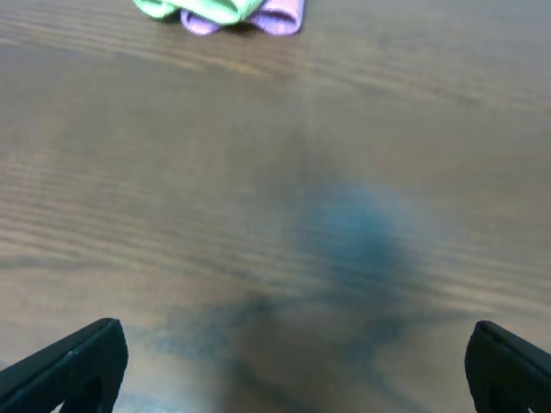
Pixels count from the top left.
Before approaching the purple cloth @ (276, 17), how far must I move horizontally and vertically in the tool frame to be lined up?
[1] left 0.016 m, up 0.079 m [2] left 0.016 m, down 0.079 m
[1]
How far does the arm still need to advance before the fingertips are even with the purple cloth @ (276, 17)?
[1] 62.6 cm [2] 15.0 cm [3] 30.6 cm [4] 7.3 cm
[3]
